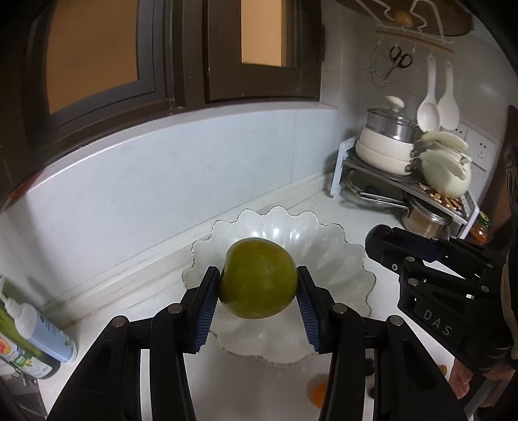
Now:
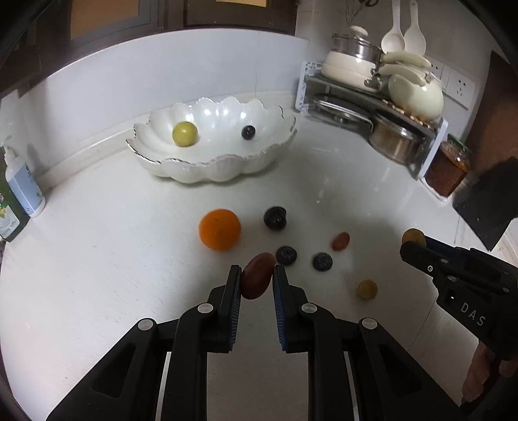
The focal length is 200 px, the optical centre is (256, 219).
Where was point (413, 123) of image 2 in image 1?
[446, 210]
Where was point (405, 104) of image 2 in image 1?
[440, 189]
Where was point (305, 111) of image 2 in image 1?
[338, 193]
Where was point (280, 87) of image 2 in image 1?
[312, 170]
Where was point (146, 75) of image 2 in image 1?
[171, 188]
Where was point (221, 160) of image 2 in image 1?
hidden
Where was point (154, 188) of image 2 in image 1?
hidden
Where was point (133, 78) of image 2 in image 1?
[155, 193]
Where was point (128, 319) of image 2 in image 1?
out of view
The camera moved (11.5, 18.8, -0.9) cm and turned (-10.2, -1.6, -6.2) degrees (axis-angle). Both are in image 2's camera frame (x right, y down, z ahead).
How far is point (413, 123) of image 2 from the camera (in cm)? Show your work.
Match in image 1: (446, 210)
Lens distortion: too large to triangulate
Depth by eye ≈ 29.2 cm
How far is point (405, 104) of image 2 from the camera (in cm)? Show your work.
Match in image 1: (440, 189)
Lens distortion: too large to triangulate
Depth by eye ≈ 30.6 cm
